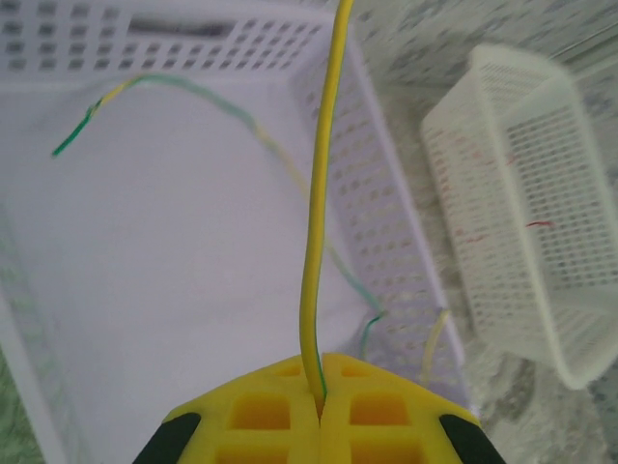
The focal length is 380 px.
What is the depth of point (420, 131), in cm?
46.4
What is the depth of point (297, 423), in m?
0.06
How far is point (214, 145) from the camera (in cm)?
29.6
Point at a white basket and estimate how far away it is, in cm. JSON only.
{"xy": [509, 140], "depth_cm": 55.7}
